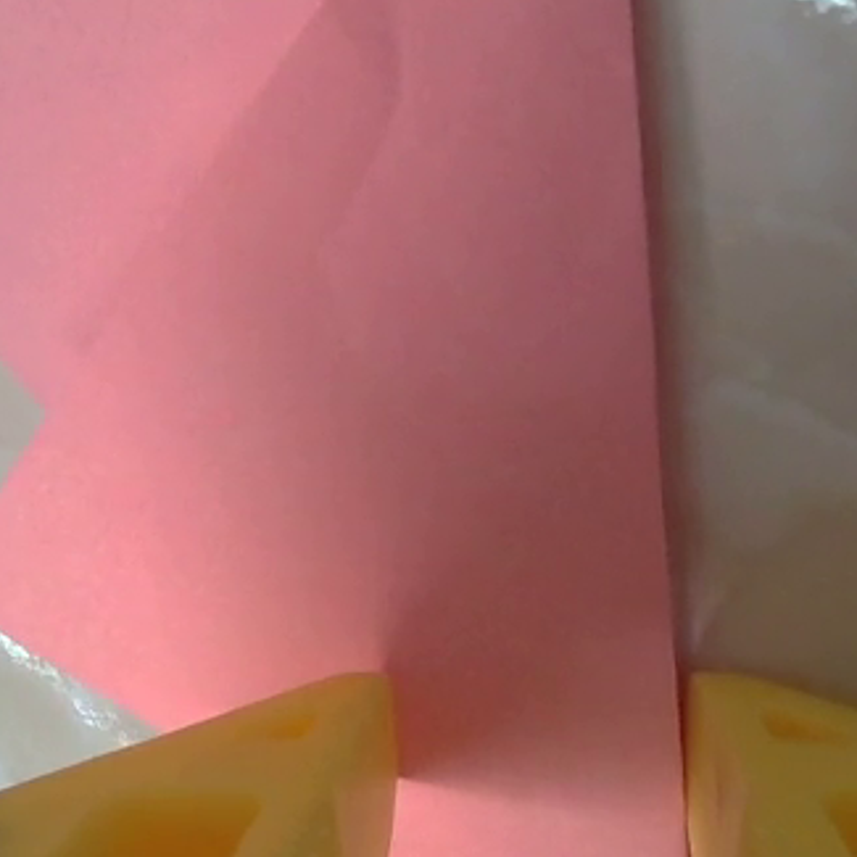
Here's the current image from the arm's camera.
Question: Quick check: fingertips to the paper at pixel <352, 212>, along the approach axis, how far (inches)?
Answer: About 0.7 in.

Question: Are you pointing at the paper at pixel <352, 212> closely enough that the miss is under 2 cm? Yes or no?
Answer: No.

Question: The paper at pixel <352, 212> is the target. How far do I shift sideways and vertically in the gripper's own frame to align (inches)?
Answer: Left: 0.7 in, then up: 1.7 in.

